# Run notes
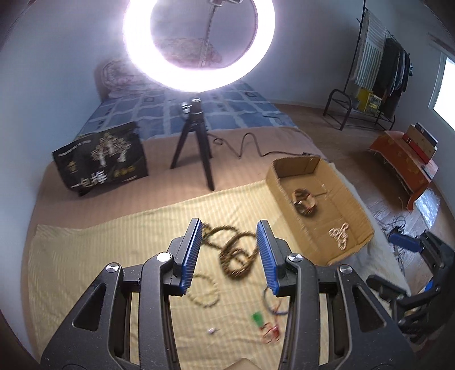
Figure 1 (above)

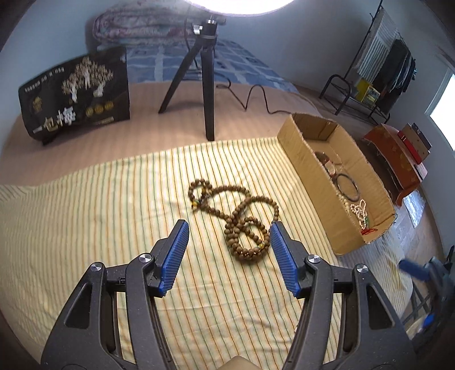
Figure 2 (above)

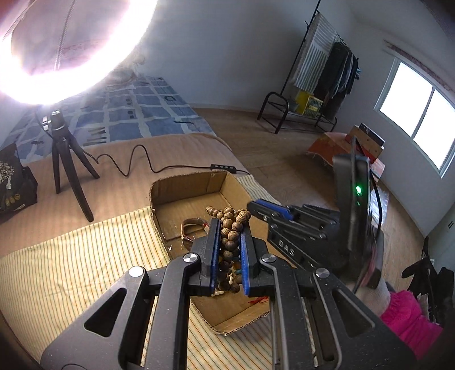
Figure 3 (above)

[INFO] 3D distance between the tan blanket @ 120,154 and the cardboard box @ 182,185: 22.5 centimetres
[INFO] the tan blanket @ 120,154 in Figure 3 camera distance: 39.6 centimetres
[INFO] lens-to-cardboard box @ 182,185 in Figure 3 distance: 32.5 centimetres
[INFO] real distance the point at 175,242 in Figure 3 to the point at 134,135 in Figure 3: 39.3 centimetres
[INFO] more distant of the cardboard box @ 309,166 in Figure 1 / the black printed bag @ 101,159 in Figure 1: the cardboard box
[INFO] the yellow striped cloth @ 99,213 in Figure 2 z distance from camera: 17.3 centimetres
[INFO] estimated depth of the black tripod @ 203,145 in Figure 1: 36.0 centimetres
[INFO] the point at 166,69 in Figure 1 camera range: 21.7 centimetres
